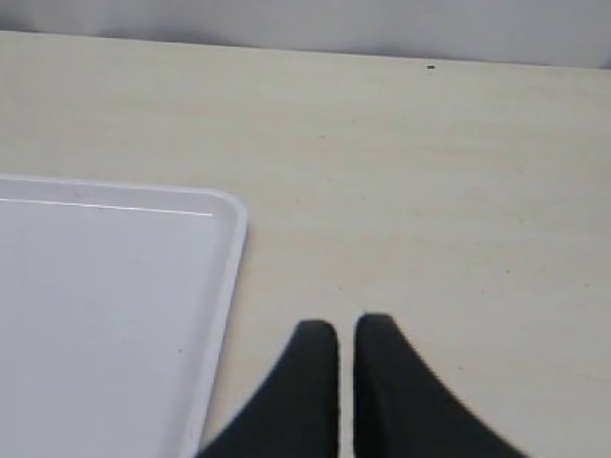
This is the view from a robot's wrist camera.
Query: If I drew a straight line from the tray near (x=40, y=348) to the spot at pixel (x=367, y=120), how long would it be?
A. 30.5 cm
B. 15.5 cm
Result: A
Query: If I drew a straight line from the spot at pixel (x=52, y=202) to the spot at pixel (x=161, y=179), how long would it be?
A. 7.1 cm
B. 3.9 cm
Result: A
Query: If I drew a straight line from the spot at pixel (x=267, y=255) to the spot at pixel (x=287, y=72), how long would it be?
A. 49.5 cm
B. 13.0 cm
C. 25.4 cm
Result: C
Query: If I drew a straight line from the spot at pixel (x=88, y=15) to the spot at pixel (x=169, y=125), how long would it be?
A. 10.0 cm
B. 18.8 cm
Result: B
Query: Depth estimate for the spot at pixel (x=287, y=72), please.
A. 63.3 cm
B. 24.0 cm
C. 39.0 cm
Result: A
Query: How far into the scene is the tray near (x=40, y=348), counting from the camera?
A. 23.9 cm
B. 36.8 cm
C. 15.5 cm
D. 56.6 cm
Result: B
